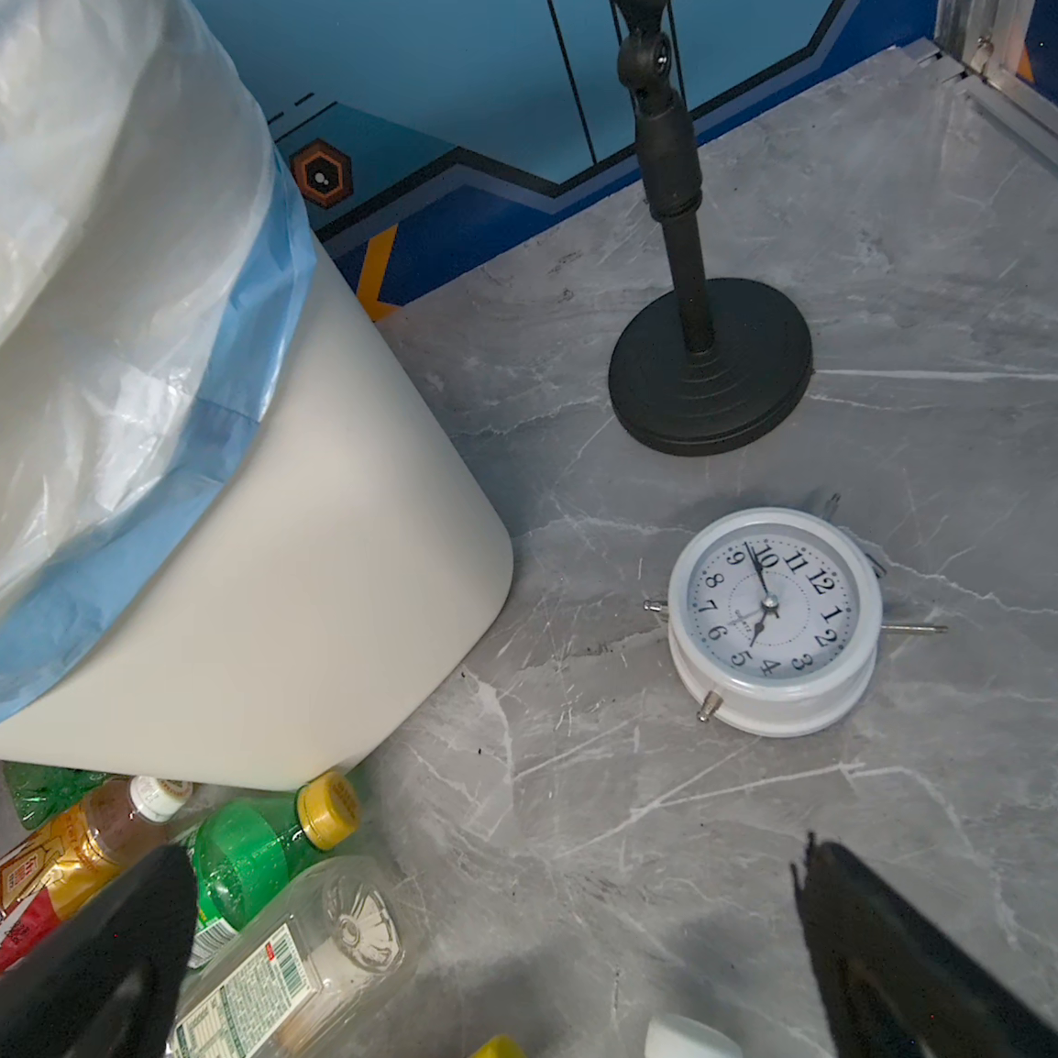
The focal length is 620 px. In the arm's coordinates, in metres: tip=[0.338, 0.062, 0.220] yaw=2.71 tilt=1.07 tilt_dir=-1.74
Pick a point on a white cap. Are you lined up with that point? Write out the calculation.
White cap: pixel (690, 1052)
Where the gripper would land if it went straight down: (697, 902)
Gap right in the picture ≈ -0.003 m
Gap up in the picture ≈ -0.041 m
Picture right, in the arm's axes = (cos(yaw), sin(yaw)) = (cos(2.71), sin(2.71)) = (-0.908, 0.418)
Picture up, in the arm's axes = (-sin(yaw), cos(yaw)) = (-0.418, -0.908)
Move = gap right × picture right + gap up × picture up = -0.003 × (-0.908, 0.418) + (-0.041) × (-0.418, -0.908) = (0.020, 0.036) m
Target = tip + move = (0.338, 0.062) + (0.020, 0.036) = (0.358, 0.098) m
Length of the move = √(0.020² + 0.036²) = 0.041 m
Lined up (within 0.02 m)? 0.041 ≥ 0.02, so no
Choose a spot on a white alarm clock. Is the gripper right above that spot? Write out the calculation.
White alarm clock: pixel (776, 598)
Where the gripper would land if it went straight down: (697, 902)
Gap right in the picture ≈ 0.055 m
Gap up in the picture ≈ 0.102 m
Picture right, in the arm's axes = (cos(yaw), sin(yaw)) = (cos(2.71), sin(2.71)) = (-0.908, 0.418)
Picture up, in the arm's axes = (-sin(yaw), cos(yaw)) = (-0.418, -0.908)
Move = gap right × picture right + gap up × picture up = 0.055 × (-0.908, 0.418) + 0.102 × (-0.418, -0.908) = (-0.093, -0.070) m
Target = tip + move = (0.338, 0.062) + (-0.093, -0.070) = (0.245, -0.008) m
Length of the move = √((-0.093)² + (-0.070)²) = 0.116 m
Lined up (within 0.02 m)? 0.116 ≥ 0.02, so no
